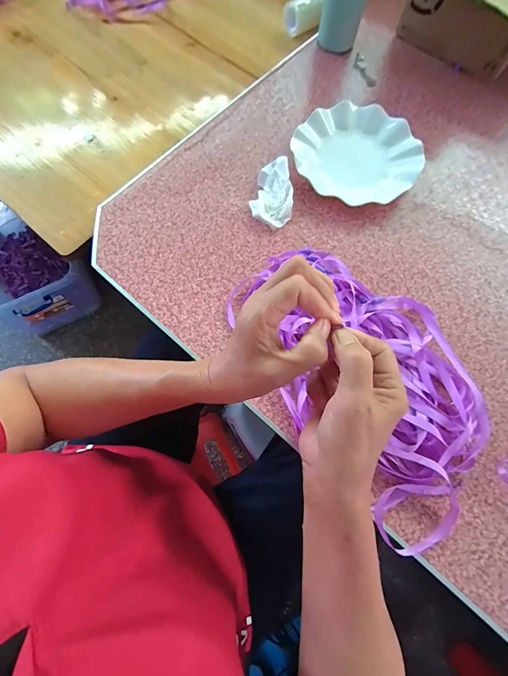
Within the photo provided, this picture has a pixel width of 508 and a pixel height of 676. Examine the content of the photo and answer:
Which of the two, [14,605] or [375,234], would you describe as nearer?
[14,605]

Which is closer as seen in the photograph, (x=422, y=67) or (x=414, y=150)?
(x=414, y=150)

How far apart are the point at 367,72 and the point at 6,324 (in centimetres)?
134.3

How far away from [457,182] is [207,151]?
38.1cm

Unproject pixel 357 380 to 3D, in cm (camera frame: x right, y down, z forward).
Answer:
(7.2, 3.0, 21.6)

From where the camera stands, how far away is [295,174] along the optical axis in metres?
0.461

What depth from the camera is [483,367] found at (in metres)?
0.388

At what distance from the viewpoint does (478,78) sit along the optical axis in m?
0.527

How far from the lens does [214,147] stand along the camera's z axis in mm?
478

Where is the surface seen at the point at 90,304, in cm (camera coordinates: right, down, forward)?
(-59.7, -12.4, 113.6)

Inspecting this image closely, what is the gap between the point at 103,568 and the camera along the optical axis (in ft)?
0.652

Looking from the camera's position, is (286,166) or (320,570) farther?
(286,166)

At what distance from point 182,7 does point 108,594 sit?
917 mm

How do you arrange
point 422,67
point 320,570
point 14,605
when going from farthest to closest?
point 422,67
point 320,570
point 14,605

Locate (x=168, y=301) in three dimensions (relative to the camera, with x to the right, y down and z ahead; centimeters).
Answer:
(-11.2, -4.8, 40.5)

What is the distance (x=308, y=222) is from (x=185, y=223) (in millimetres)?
176

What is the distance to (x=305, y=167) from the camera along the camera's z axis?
454 mm

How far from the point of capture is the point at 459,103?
513 millimetres

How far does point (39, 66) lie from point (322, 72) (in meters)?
0.517

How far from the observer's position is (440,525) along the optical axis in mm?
330

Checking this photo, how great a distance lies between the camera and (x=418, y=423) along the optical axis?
0.335m

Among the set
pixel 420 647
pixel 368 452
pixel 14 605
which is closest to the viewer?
pixel 14 605

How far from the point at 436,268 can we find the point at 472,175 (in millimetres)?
182
